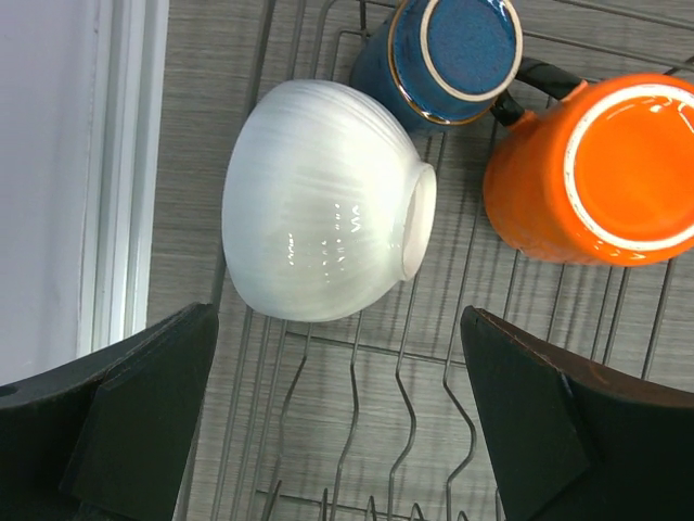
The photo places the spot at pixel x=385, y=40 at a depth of 0.192 metres.
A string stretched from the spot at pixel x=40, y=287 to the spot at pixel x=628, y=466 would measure 0.332 metres.
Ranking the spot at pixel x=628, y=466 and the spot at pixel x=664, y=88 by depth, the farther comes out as the spot at pixel x=664, y=88.
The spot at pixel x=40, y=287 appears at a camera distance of 0.283 metres.
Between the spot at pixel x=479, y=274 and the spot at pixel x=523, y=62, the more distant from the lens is the spot at pixel x=479, y=274.
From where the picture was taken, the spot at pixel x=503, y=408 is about 0.112 metres away.
